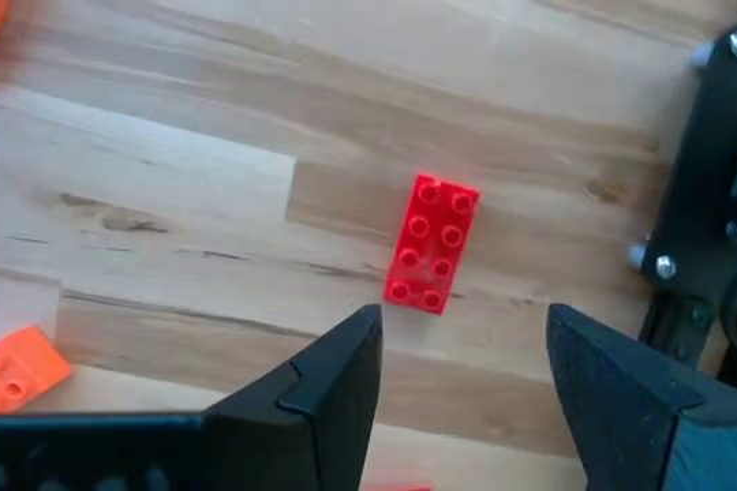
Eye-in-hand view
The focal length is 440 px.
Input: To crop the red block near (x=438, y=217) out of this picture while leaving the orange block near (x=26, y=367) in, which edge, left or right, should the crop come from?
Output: right
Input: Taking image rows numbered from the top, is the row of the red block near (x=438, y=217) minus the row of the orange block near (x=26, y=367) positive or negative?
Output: negative
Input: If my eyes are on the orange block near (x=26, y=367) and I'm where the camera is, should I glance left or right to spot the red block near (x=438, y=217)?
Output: right
